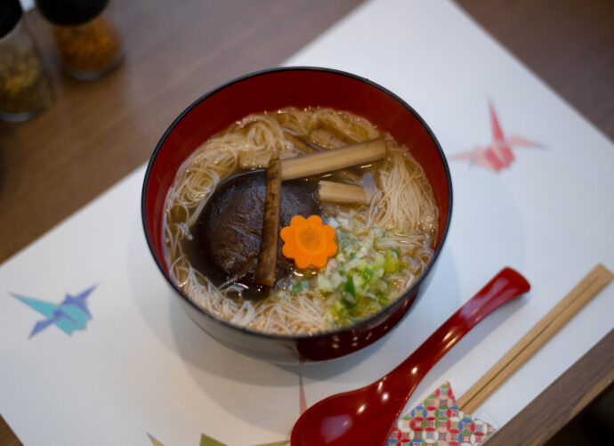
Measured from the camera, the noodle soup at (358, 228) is 45.7 cm away.
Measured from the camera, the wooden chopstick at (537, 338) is 45.3 cm away.
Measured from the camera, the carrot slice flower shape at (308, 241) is 44.3 cm away.
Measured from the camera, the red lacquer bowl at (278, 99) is 47.8 cm away.
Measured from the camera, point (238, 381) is 45.0 cm away.
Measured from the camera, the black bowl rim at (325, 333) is 38.2 cm away.
